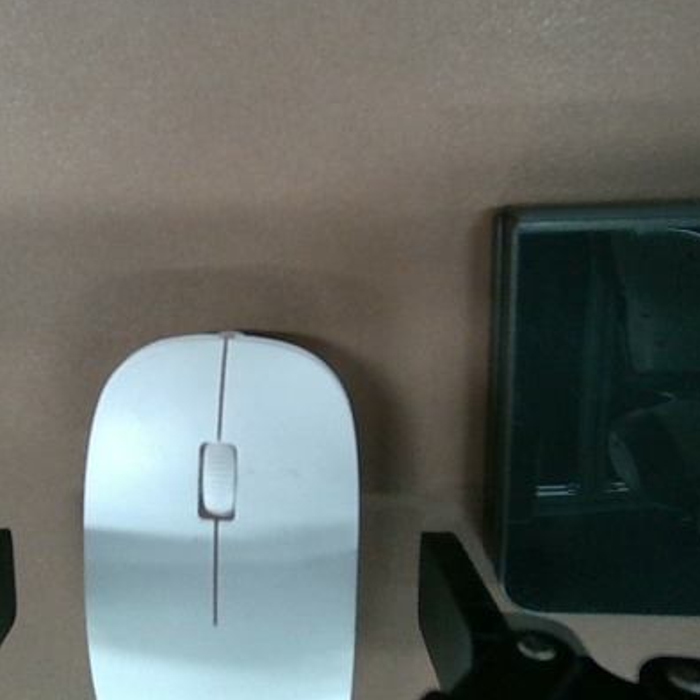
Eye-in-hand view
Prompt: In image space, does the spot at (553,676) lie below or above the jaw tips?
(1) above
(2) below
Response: (2) below

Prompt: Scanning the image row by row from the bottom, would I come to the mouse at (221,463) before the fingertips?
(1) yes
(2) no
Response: (2) no

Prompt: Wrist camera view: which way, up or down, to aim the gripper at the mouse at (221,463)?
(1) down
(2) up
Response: (2) up

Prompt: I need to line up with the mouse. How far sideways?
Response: 0.3 centimeters right.

